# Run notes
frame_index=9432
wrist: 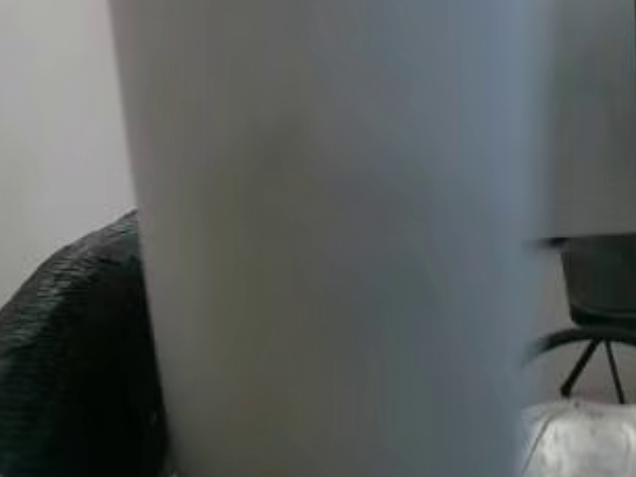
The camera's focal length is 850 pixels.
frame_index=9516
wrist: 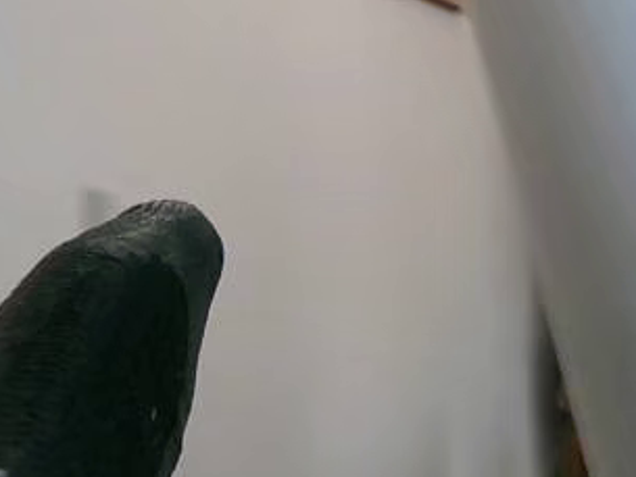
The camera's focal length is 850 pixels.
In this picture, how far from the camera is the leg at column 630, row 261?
3.4 inches
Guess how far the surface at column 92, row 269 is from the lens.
3.1 inches
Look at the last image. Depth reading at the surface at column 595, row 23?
3.5 inches
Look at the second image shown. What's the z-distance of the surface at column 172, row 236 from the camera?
3.5 inches
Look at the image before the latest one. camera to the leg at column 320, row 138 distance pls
2.2 inches
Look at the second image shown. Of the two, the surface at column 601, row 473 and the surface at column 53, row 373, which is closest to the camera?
the surface at column 53, row 373
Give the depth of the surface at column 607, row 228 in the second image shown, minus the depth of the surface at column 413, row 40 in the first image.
1.5 inches
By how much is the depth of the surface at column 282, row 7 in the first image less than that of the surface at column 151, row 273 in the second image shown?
1.1 inches
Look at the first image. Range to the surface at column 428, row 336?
2.3 inches
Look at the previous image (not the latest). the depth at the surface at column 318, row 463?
2.6 inches
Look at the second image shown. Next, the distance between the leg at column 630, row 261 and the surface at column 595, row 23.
1.0 inches
